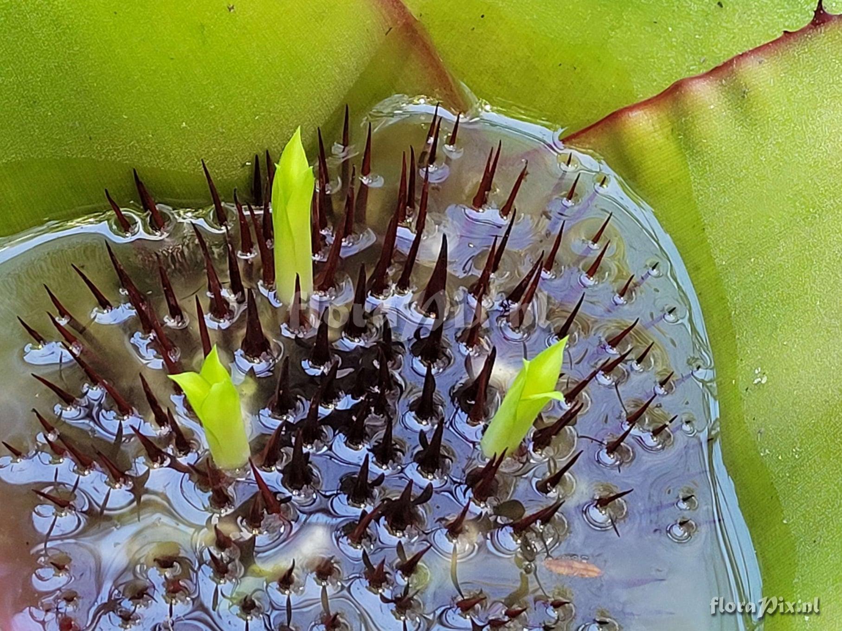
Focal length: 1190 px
the lime green sprout at (292, 219) tip-to-tip length - 0.7 inches
